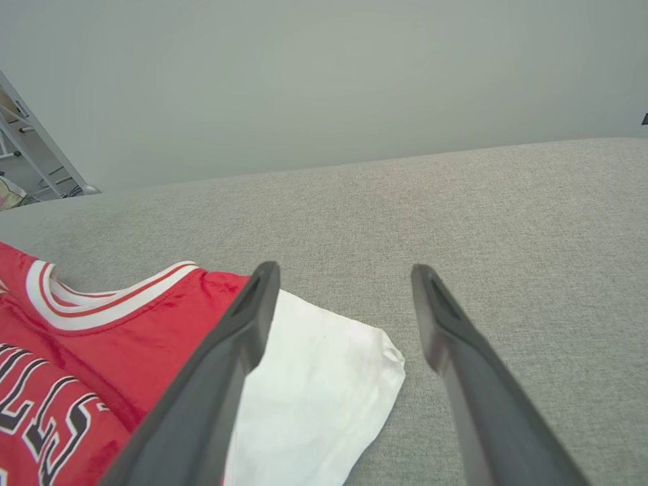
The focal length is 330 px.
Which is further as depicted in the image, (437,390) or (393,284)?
(393,284)

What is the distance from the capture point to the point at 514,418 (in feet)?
0.20

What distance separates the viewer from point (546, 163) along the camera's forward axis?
1.132 feet

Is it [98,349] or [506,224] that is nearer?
[98,349]

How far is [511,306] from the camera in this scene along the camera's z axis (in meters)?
0.22

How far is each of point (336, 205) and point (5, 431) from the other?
0.973ft

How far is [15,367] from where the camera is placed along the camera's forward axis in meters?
0.23

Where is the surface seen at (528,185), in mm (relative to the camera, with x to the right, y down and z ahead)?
(198, -55, 315)

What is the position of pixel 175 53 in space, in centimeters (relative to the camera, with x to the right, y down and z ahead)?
(-24.5, -31.3, 54.6)

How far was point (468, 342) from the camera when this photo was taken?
3.01 inches

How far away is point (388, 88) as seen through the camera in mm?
533

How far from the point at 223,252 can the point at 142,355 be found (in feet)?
0.37

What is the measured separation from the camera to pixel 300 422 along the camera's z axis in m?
0.19

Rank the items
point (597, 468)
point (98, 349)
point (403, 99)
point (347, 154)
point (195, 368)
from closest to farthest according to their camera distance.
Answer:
1. point (195, 368)
2. point (597, 468)
3. point (98, 349)
4. point (403, 99)
5. point (347, 154)

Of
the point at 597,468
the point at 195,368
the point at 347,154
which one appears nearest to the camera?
the point at 195,368

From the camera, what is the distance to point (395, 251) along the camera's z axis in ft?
0.91

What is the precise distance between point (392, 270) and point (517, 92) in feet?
1.42

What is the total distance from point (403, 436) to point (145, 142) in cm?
72.4

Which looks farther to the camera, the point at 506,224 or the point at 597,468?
the point at 506,224

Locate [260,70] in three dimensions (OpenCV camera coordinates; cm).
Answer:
(-10.3, -28.4, 54.5)

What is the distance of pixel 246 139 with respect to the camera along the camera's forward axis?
0.64 meters

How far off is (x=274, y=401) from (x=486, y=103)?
0.54 m

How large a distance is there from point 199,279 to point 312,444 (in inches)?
6.12
